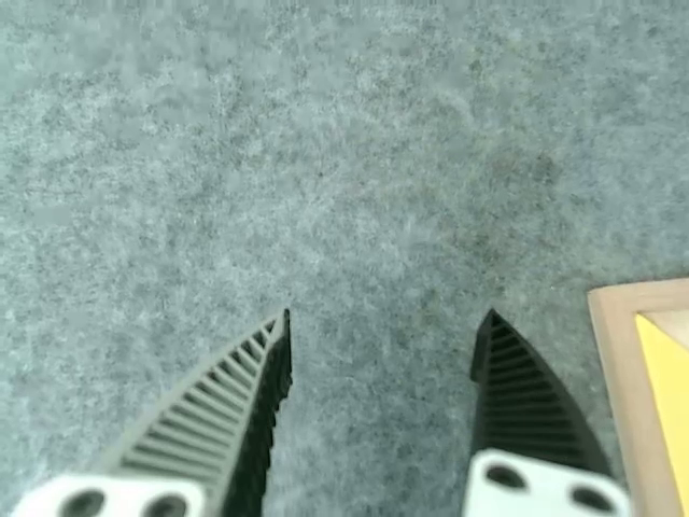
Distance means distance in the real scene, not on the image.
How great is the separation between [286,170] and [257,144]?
0.015 metres

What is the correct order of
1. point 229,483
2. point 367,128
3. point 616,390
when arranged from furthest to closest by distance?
point 367,128 → point 616,390 → point 229,483

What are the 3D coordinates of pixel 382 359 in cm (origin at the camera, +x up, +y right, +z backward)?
(-3.4, 1.3, -16.2)

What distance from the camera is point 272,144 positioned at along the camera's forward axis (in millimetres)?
182

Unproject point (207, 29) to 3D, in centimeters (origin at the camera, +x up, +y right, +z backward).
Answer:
(9.1, -5.4, -19.4)

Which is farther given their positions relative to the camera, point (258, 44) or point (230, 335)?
point (258, 44)

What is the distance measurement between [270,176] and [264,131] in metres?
0.018

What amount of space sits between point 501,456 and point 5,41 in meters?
0.227

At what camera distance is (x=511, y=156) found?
0.182m

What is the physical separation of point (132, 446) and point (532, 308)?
13.3 centimetres

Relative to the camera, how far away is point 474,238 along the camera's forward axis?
174 mm

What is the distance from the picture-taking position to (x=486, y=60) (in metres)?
0.193

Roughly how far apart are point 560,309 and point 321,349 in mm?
83

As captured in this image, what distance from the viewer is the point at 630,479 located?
15.4 centimetres

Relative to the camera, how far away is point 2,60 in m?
0.189

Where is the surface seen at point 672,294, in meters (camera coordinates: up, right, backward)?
(-0.012, 0.113, -0.167)

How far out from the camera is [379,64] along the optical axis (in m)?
0.192

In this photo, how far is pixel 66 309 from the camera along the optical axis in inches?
6.51

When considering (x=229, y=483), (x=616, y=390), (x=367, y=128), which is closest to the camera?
(x=229, y=483)

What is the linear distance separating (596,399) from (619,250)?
53mm

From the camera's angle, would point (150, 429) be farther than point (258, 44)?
No

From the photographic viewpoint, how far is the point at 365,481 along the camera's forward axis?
0.502 feet

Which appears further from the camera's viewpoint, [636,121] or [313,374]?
[636,121]
